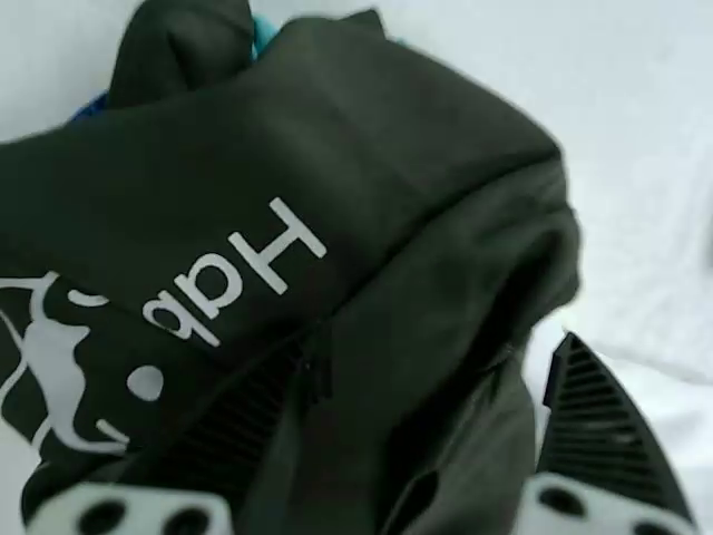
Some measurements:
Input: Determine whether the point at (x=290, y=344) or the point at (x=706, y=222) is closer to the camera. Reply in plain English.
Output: The point at (x=290, y=344) is in front.
